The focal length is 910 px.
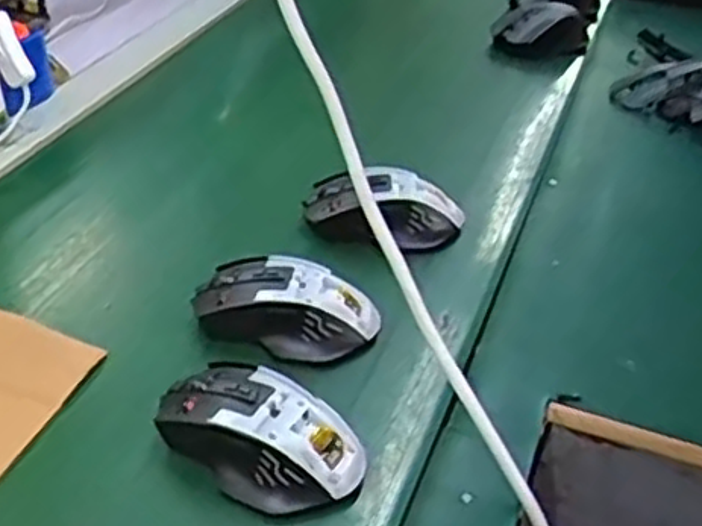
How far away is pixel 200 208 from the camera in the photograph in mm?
954

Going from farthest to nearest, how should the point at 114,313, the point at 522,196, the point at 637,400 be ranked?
the point at 522,196, the point at 114,313, the point at 637,400

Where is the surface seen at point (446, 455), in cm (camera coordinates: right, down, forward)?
(5.2, 10.5, 49.7)

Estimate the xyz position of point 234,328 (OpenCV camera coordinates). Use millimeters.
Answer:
(-74, 41, 571)

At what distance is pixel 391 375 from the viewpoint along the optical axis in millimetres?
567

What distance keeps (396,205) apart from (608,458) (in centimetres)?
23.5

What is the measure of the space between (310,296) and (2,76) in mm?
380

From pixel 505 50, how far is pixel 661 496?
22.99 inches

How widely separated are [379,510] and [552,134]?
0.47m

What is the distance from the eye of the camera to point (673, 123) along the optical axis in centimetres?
84.5

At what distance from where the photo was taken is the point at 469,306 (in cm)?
62.5

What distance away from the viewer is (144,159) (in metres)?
0.94

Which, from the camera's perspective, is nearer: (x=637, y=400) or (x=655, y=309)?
(x=637, y=400)

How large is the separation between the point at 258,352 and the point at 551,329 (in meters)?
0.19

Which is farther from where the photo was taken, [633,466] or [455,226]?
[455,226]

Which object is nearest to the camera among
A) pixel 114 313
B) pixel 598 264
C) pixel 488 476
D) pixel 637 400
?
pixel 488 476

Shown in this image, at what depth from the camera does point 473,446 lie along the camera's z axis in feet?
1.61

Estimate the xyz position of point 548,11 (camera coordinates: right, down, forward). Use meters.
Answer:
(0.218, -0.279, 1.021)

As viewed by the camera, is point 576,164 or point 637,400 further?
point 576,164

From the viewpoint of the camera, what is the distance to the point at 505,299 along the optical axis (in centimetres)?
61.4

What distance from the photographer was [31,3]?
97.4cm

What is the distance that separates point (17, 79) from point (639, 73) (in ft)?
1.93

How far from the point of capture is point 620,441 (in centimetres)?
53.8
